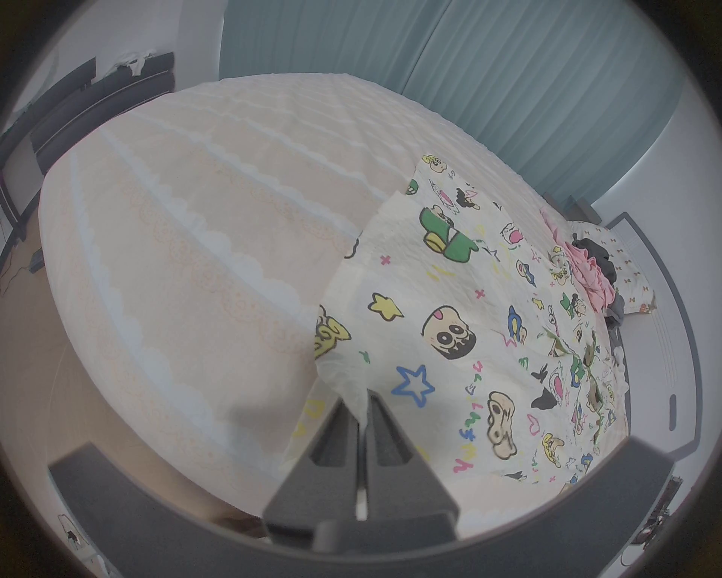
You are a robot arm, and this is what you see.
camera to point 500,228 distance pls
In millimeters, please.
260
Tell me how far into the scene point 304,248 sits, measured from the camera. In millimeters, please.
132
What's the distance between point 244,271 and point 500,228? In millimeters, please.
341
If I'm looking through this camera, how far away is point 338,331? In millimeters, please.
106
Would you say point 244,271 lies more than 200 mm from where the camera is? Answer yes or no.
No.
Checking: how far is point 223,424 from my camera right now? In millimeters, please.
73
what depth is point 461,151 at
In millimeters, please.
463
